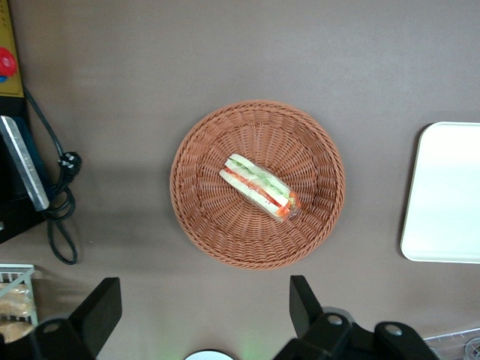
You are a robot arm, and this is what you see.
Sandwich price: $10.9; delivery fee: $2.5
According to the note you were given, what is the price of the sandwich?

The sandwich costs $10.9.

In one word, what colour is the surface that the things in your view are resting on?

Grey

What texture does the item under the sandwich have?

Woven wicker

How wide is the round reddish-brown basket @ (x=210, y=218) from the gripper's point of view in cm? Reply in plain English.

Close to 29.1 centimeters.

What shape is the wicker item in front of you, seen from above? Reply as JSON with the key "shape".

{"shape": "round"}

